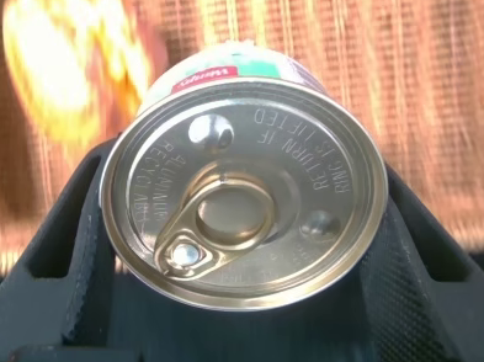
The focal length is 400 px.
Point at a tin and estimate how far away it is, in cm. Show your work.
Location: (244, 181)
Endpoints: (147, 282), (329, 100)
Size in pixels = sqrt((329 - 147)**2 + (282 - 100)**2) = 257 px
True size ~ 6.4 cm
Depth = focal length * true size / size in pixels = 400 * 6.4 / 257 = 10.0 cm
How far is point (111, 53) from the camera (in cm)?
16.6
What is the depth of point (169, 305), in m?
0.239
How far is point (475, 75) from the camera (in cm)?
21.3
